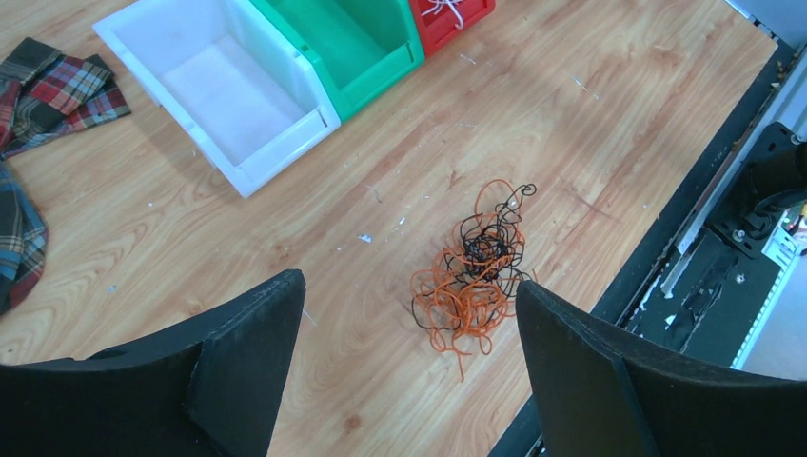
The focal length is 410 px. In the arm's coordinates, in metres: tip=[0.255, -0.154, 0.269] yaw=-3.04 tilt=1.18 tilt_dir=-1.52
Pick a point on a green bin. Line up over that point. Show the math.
Green bin: at (354, 35)
Going straight down, the gripper lands at: (375, 331)
Gap right in the picture ≈ -0.040 m
Gap up in the picture ≈ 0.328 m
Picture right, in the arm's axes = (cos(yaw), sin(yaw)) = (cos(-3.04), sin(-3.04)) = (-0.995, -0.101)
Picture up, in the arm's axes = (-sin(yaw), cos(yaw)) = (0.101, -0.995)
Move = gap right × picture right + gap up × picture up = -0.040 × (-0.995, -0.101) + 0.328 × (0.101, -0.995) = (0.073, -0.322) m
New position = tip + move = (0.255, -0.154) + (0.073, -0.322) = (0.328, -0.476) m
Length of the move = √(0.073² + (-0.322)²) = 0.330 m
Lined up before the move (within 0.02 m)? 0.330 ≥ 0.02, so no
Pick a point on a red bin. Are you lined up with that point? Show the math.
Red bin: at (438, 21)
Going straight down, the gripper lands at: (375, 331)
Gap right in the picture ≈ 0.050 m
Gap up in the picture ≈ 0.319 m
Picture right, in the arm's axes = (cos(yaw), sin(yaw)) = (cos(-3.04), sin(-3.04)) = (-0.995, -0.101)
Picture up, in the arm's axes = (-sin(yaw), cos(yaw)) = (0.101, -0.995)
Move = gap right × picture right + gap up × picture up = 0.050 × (-0.995, -0.101) + 0.319 × (0.101, -0.995) = (-0.018, -0.322) m
New position = tip + move = (0.255, -0.154) + (-0.018, -0.322) = (0.237, -0.476) m
Length of the move = √((-0.018)² + (-0.322)²) = 0.323 m
Lined up (within 0.02 m)? 0.323 ≥ 0.02, so no
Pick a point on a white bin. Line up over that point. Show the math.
White bin: at (217, 67)
Going straight down, the gripper lands at: (375, 331)
Gap right in the picture ≈ -0.181 m
Gap up in the picture ≈ 0.266 m
Picture right, in the arm's axes = (cos(yaw), sin(yaw)) = (cos(-3.04), sin(-3.04)) = (-0.995, -0.101)
Picture up, in the arm's axes = (-sin(yaw), cos(yaw)) = (0.101, -0.995)
Move = gap right × picture right + gap up × picture up = -0.181 × (-0.995, -0.101) + 0.266 × (0.101, -0.995) = (0.207, -0.246) m
New position = tip + move = (0.255, -0.154) + (0.207, -0.246) = (0.462, -0.400) m
Length of the move = √(0.207² + (-0.246)²) = 0.322 m
Lined up before the move (within 0.02 m)? 0.322 ≥ 0.02, so no
